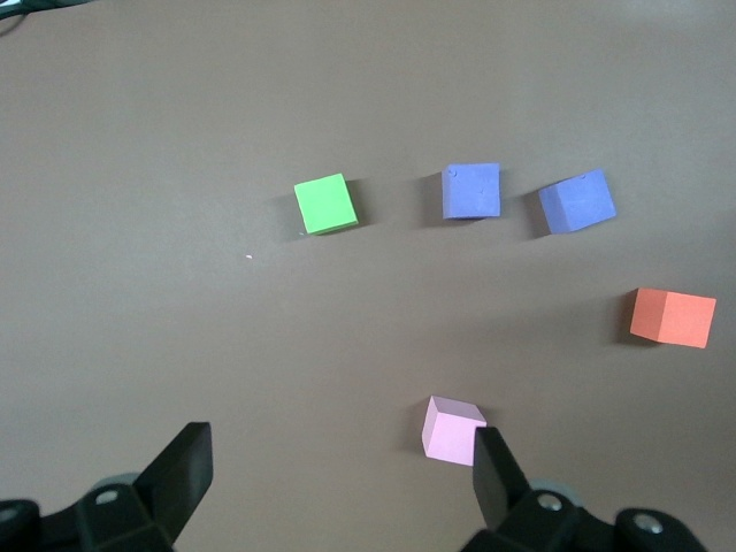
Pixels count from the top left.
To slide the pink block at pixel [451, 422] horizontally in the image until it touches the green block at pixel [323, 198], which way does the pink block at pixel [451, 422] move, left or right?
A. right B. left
B
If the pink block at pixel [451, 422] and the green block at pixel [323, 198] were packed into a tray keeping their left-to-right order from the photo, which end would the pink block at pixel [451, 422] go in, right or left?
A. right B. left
A
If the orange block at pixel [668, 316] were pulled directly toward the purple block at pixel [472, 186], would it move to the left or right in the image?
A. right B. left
B
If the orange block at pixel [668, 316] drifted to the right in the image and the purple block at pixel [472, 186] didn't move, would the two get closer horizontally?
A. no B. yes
A
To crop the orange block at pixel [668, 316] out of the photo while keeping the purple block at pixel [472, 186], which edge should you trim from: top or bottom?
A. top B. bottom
B
